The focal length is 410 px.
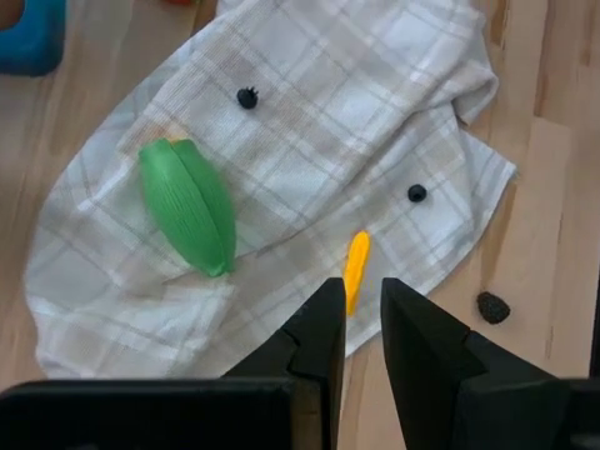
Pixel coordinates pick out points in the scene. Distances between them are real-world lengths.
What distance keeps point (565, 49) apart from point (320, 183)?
29.5 cm

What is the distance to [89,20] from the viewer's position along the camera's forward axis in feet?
1.000

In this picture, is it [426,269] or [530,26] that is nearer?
[426,269]

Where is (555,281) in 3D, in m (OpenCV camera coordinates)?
(0.234, 0.052, 0.351)

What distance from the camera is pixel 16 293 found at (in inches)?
10.92

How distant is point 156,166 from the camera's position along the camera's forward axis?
0.248 meters

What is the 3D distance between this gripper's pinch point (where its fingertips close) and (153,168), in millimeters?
184

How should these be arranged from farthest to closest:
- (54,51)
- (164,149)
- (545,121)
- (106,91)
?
1. (545,121)
2. (106,91)
3. (54,51)
4. (164,149)

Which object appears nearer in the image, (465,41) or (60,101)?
(60,101)

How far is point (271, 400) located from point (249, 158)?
26.5cm

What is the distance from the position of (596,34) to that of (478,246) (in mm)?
263

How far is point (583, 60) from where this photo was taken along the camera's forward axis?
1.249 ft

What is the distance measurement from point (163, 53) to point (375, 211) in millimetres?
201

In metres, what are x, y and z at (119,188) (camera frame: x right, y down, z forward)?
(-0.114, -0.023, 0.267)

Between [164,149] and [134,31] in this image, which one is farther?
[134,31]

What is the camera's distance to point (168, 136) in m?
0.276

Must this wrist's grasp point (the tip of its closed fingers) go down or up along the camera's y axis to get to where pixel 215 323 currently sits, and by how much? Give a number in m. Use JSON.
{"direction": "down", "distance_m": 0.042}

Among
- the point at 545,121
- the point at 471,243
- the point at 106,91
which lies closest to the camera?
the point at 106,91

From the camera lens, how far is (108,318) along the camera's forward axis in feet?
0.816

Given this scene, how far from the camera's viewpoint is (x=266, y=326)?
300 millimetres

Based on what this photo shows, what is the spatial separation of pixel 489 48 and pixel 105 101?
32.9cm

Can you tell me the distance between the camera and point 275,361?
63 millimetres

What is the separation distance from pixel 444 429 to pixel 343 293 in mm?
37

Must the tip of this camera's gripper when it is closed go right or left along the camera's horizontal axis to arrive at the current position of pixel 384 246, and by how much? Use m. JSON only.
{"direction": "right", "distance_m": 0.048}

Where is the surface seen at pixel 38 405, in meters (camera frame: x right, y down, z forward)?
(-0.022, 0.016, 0.036)

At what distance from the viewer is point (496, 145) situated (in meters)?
0.354

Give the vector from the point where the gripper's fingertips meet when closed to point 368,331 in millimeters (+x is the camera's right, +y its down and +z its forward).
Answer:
(34, 62, 199)
